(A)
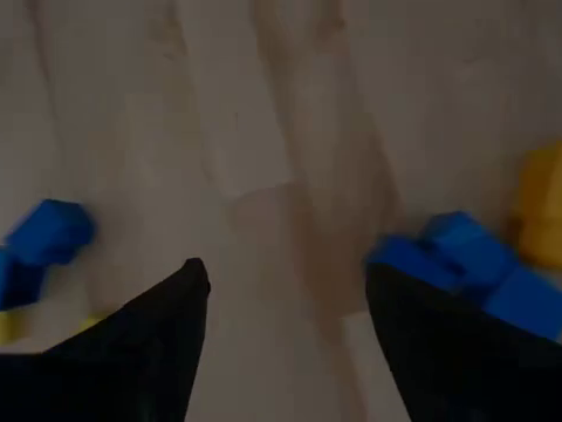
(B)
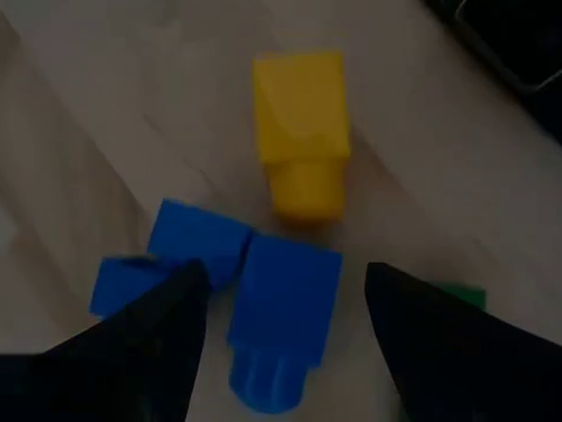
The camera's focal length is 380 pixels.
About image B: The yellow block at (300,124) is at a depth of 12.7 centimeters.
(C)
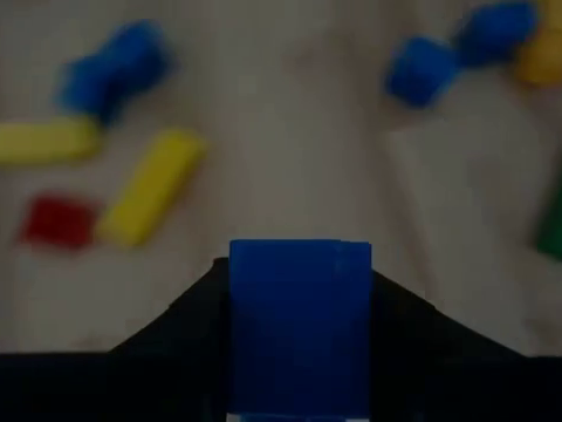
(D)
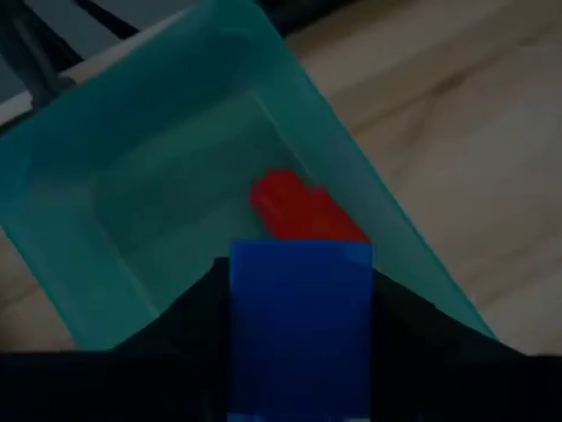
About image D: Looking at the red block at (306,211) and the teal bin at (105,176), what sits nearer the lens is the red block.
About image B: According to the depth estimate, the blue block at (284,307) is 12.0 centimeters from the camera.
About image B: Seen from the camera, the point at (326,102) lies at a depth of 12.7 centimeters.
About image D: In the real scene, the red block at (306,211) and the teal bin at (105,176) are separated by 11.1 centimeters, point to point.
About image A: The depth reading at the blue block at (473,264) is 17.0 centimeters.
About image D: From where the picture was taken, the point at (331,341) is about 8.1 centimeters away.
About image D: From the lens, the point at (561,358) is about 4.0 centimeters away.
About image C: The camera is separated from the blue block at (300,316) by 8.2 centimeters.
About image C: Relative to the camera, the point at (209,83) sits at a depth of 25.2 centimeters.
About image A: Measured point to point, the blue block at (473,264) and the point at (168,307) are 14.4 centimeters apart.
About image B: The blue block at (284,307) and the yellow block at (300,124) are 6.0 centimeters apart.
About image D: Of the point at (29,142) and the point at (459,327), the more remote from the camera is the point at (29,142).
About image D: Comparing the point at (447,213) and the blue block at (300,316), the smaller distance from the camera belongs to the blue block at (300,316).
